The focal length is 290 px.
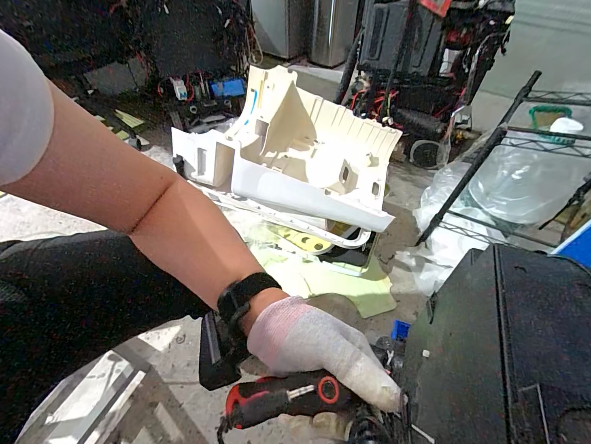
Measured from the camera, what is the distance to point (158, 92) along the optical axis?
1.345 m

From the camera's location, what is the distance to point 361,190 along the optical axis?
875 mm

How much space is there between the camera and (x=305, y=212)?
776 millimetres

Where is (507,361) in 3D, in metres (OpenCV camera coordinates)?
(0.161, 0.106, 0.217)

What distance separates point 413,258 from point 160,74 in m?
1.316

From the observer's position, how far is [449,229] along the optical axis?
2.839ft

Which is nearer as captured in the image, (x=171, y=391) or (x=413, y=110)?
(x=171, y=391)

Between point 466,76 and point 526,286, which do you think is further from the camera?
point 466,76

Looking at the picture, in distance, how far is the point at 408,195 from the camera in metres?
1.184

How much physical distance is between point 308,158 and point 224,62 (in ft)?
2.556

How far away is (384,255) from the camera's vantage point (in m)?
1.009

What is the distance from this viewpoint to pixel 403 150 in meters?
1.292

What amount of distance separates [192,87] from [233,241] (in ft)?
4.390

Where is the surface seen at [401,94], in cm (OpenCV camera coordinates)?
(42.8, -51.3, 115.6)

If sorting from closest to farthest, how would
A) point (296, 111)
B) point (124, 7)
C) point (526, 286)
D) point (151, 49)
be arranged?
1. point (526, 286)
2. point (296, 111)
3. point (124, 7)
4. point (151, 49)

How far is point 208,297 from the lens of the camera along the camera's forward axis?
283mm

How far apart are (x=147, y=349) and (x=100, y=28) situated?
123.2cm

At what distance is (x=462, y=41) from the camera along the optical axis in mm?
948

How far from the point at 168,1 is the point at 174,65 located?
24.4 centimetres

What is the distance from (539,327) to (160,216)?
35.4 cm

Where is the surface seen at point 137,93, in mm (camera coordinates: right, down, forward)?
(-742, -603, 1346)

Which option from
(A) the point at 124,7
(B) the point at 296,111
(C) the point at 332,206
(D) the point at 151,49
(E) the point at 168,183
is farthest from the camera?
(D) the point at 151,49

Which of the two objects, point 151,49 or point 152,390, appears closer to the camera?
point 152,390
